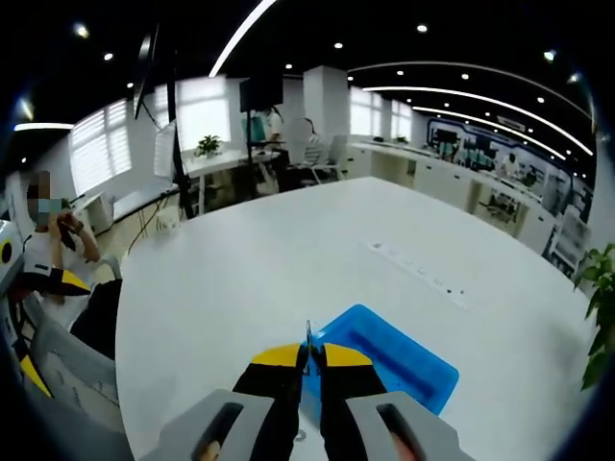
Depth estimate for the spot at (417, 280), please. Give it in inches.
around 14 in
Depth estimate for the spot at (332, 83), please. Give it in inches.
around 115 in
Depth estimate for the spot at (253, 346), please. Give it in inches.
around 10 in
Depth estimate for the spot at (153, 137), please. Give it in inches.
around 95 in
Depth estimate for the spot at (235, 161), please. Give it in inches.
around 73 in
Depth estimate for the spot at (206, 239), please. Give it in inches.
around 20 in
